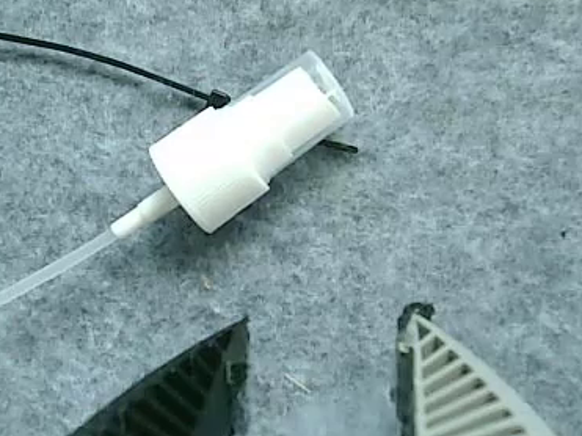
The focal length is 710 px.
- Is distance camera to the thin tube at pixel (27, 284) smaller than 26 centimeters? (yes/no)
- Yes.
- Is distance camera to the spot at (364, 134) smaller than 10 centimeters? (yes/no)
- No.
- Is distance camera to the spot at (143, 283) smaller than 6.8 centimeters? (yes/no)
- No.
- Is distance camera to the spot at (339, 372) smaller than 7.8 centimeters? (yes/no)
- No.
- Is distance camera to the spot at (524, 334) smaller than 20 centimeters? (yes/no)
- Yes.
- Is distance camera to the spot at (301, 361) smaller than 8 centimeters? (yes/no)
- No.
